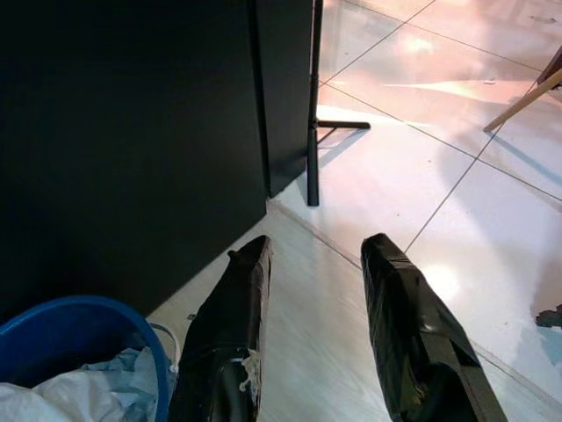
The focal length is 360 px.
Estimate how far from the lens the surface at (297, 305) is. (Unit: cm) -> about 76.6 cm
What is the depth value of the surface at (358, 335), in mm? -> about 725 mm
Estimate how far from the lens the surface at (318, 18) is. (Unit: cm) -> about 71.0 cm
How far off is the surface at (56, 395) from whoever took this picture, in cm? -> about 46.9 cm
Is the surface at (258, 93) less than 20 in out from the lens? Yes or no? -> no
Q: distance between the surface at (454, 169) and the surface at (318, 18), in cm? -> about 56.2 cm
